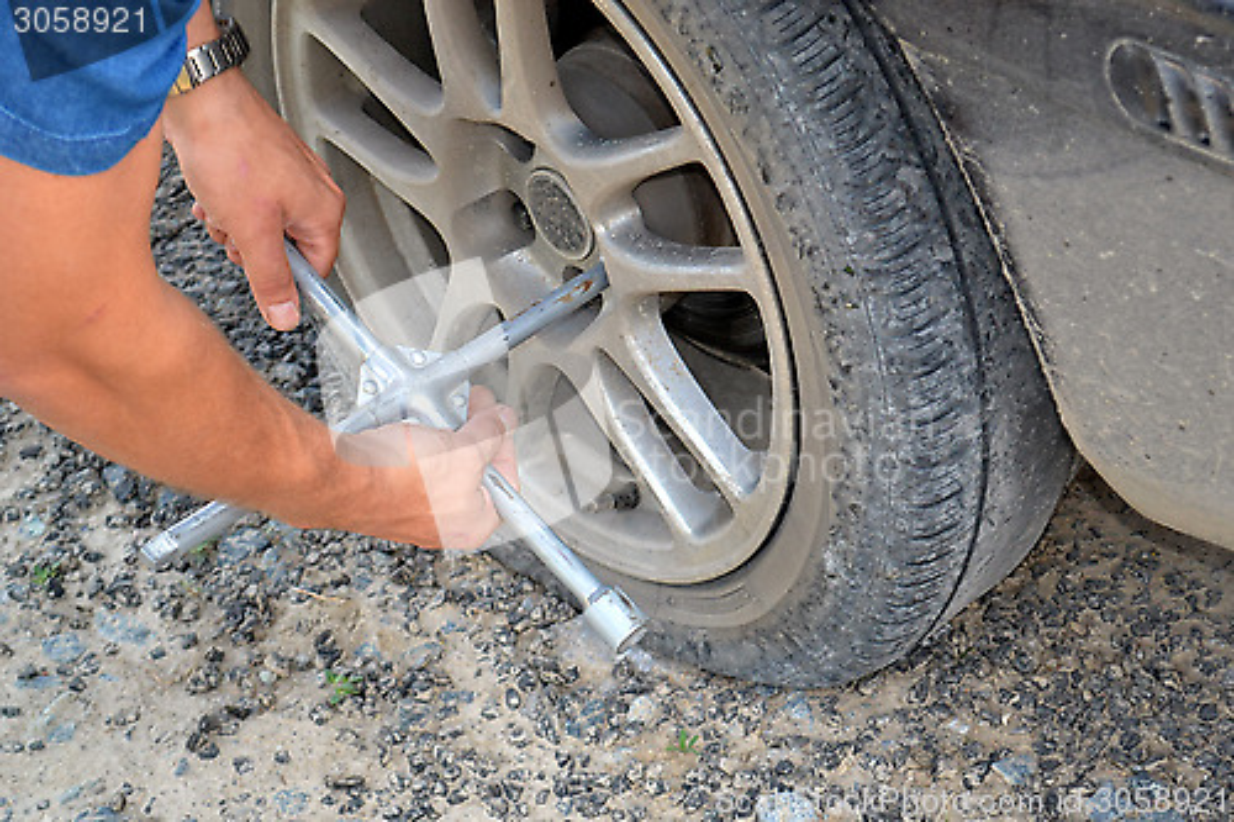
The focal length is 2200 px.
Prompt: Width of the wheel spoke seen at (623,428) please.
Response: 0.04 metres.

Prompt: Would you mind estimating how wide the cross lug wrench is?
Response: 0.36 metres.

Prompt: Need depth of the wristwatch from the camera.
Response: 1.51 metres.

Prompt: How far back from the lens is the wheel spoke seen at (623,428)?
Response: 1.61 metres.

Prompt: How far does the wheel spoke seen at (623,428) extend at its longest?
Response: 0.18 metres.

